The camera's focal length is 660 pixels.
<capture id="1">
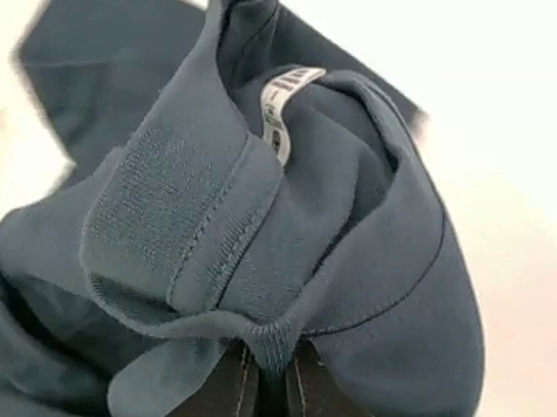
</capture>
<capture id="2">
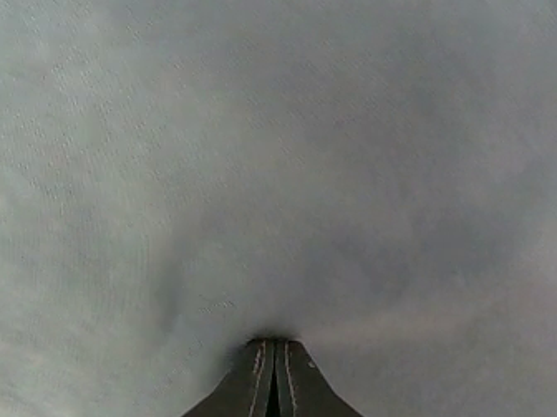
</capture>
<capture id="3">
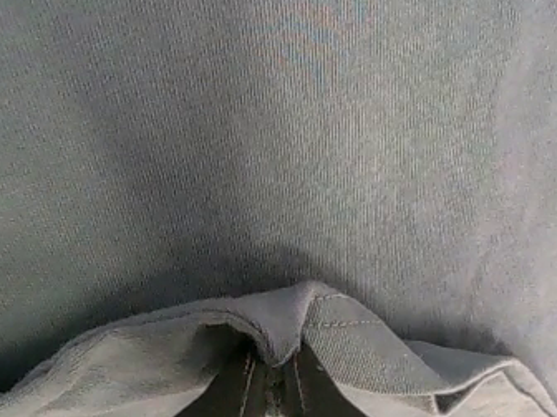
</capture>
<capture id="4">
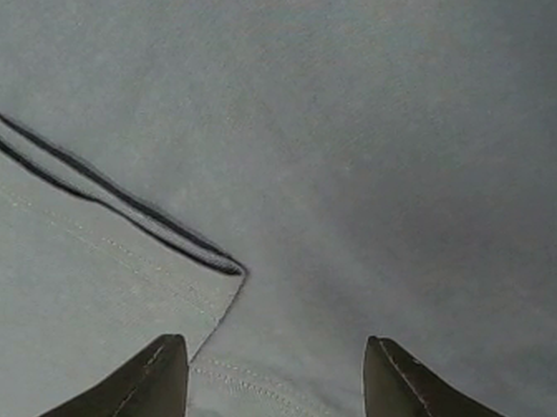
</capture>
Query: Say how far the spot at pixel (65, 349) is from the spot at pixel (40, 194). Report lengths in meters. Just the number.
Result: 0.069
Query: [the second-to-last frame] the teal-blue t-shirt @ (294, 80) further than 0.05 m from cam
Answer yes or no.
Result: Yes
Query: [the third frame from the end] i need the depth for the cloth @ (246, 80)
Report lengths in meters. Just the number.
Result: 0.129
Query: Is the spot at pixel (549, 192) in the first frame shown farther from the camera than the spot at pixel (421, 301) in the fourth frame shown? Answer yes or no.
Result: Yes
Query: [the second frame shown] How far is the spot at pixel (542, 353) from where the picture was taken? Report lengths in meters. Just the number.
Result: 0.155
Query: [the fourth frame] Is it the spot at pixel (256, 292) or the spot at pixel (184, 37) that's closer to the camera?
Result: spot at pixel (184, 37)
